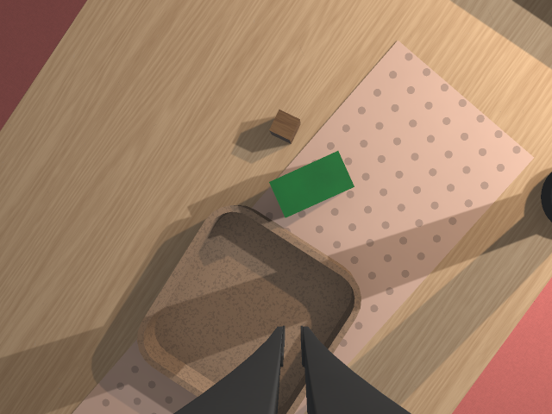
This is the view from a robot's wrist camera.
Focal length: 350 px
- How far into the scene is the block seen at (x=311, y=184), counting from the camera? No need to be exact. Spell it out.
- Thirty-nine centimetres.
- Give me the depth of the tray seen at (x=246, y=304). No need to be exact. Spell it out.
- Forty-six centimetres.
- How far off is the surface at (x=137, y=268) from whoever took this picture? No need to be exact. Spell it out.
- Forty-seven centimetres.
- What's the distance to the surface at (x=72, y=291) from the camera position? No need to be exact. Spell it out.
- Forty-eight centimetres.
- Judge whether the surface at (x=268, y=44) lies more than 21 centimetres away from the camera.
- Yes.
- Looking at this photo, what's the depth of the cube seen at (x=285, y=126)? No need to be exact. Spell it out.
- Forty-two centimetres.
- How far from the camera would you say the surface at (x=172, y=75) is? No need to be exact. Spell it out.
- Forty-seven centimetres.
- Depth to the surface at (x=231, y=265), please. No need to be exact. Spell it out.
- Forty-six centimetres.
